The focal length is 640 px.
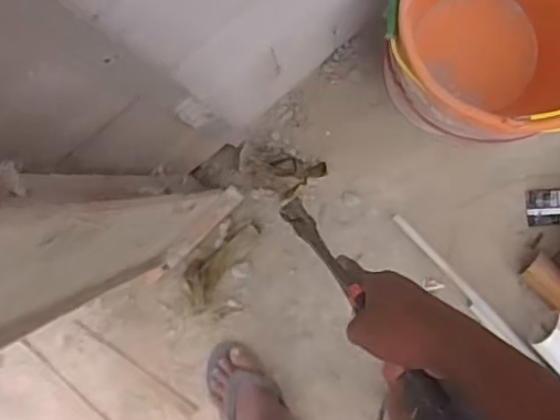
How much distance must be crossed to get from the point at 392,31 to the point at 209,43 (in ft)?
0.95

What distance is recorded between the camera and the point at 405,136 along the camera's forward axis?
1.27 meters

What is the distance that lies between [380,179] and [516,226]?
293mm

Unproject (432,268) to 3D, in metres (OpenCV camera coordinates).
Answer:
(0.310, 0.114, 1.280)

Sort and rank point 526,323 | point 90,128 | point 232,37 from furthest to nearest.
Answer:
point 526,323 → point 232,37 → point 90,128

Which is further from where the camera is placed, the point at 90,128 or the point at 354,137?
the point at 354,137

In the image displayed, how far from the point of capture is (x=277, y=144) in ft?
4.25

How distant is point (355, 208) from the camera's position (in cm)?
129.4

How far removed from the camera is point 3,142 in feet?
1.71

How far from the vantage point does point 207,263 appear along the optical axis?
1.30 meters

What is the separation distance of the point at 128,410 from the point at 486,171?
81.5cm

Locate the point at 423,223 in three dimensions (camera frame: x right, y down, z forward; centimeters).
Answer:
(29.2, 2.7, 127.7)

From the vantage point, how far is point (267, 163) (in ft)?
4.08

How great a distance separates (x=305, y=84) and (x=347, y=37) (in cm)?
12.7

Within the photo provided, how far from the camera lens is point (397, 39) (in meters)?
0.85

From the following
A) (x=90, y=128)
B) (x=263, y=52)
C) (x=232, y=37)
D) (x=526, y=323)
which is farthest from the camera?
(x=526, y=323)

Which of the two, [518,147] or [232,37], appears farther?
[518,147]

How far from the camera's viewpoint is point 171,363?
52.14 inches

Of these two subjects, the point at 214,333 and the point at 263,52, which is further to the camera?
the point at 214,333

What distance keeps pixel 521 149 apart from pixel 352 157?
0.34 m

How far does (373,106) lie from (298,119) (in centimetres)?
15.3

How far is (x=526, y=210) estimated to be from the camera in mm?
1261

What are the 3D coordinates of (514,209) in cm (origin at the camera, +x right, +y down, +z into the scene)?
(47.6, 0.1, 125.2)
